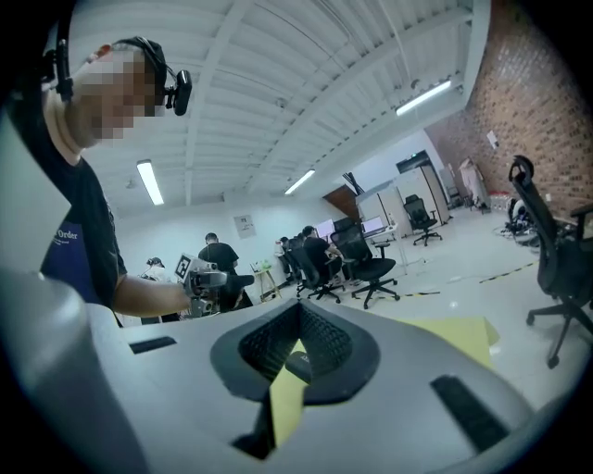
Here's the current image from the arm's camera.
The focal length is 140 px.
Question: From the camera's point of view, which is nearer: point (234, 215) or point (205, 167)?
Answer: point (205, 167)

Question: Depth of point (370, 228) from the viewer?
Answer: 2.15 m

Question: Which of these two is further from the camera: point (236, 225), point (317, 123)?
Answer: point (236, 225)

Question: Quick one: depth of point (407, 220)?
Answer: 3.49 m

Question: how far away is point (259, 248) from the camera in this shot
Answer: 3.51 m

